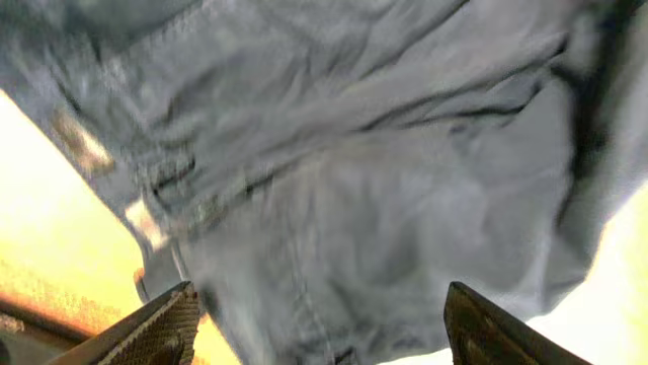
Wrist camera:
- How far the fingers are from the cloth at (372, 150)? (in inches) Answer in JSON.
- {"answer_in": 6.4}
